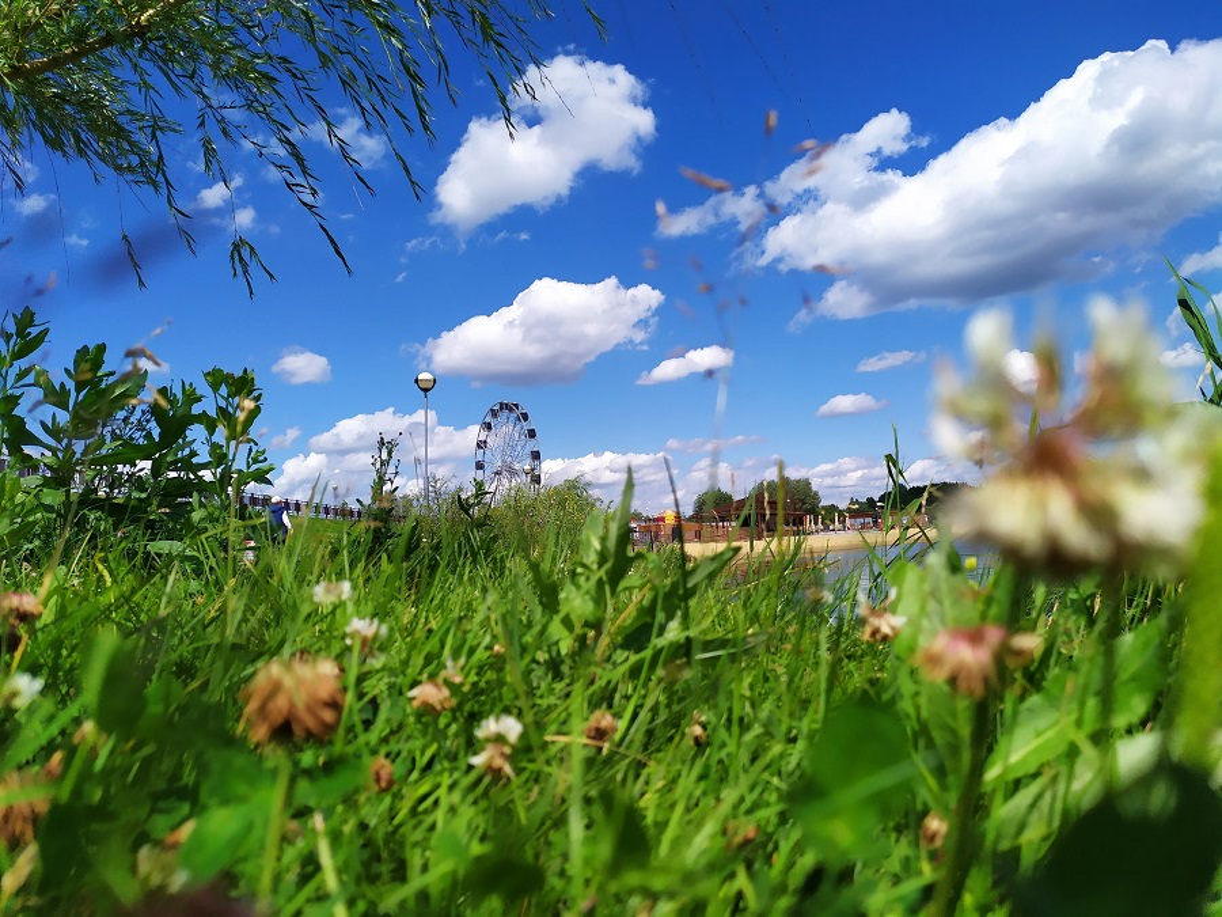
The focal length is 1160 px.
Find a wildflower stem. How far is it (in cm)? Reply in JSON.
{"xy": [274, 828], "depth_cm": 20.8}
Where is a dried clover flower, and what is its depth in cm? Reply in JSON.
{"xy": [974, 656], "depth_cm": 19.2}
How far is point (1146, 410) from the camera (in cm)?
17.6
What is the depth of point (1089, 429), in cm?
17.9
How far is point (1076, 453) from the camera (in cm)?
17.6
